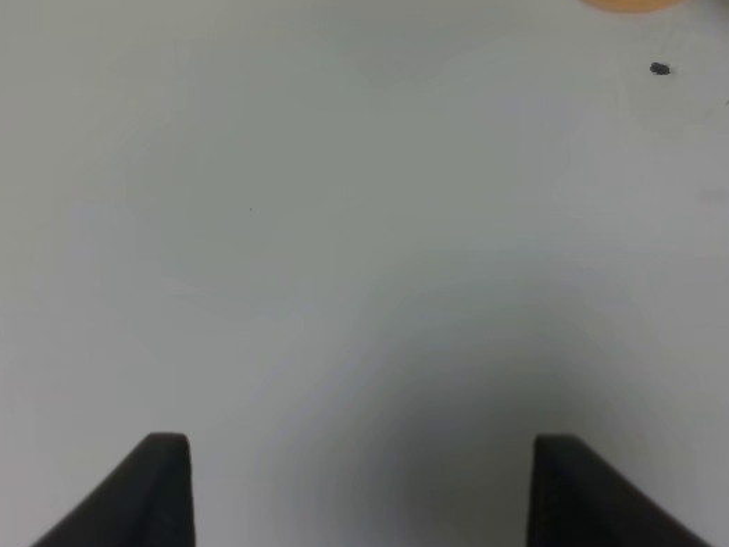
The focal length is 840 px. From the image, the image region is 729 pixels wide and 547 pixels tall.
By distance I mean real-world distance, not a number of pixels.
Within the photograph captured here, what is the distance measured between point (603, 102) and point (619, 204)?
2.16 inches

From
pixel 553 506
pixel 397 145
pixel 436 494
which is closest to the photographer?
pixel 553 506

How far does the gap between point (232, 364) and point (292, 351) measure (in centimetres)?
2.6

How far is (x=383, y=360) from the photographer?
346 millimetres

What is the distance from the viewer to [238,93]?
423 millimetres

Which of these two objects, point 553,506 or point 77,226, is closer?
point 553,506

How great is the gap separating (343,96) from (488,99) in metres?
0.07

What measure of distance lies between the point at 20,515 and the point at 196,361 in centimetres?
9.2

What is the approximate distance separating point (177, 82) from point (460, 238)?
17.6cm

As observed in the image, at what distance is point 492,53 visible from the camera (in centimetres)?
40.8

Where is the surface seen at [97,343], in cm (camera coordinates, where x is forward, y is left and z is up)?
(37.2, 11.8, -3.1)

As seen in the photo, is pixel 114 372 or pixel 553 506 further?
pixel 114 372

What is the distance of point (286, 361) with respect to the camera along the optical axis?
0.35 metres

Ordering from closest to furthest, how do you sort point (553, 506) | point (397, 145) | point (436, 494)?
point (553, 506)
point (436, 494)
point (397, 145)

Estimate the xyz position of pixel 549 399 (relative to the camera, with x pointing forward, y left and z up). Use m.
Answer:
(0.328, -0.071, -0.048)

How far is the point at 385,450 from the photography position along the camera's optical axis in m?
0.33

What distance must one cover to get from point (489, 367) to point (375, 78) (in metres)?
0.16

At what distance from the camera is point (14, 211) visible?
41.4 cm

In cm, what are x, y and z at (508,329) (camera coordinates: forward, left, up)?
(34.3, -5.8, -2.3)

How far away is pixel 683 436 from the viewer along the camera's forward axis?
31.3 centimetres

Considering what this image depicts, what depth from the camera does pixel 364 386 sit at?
34.3cm

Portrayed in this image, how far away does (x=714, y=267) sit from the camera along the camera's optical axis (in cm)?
34.0
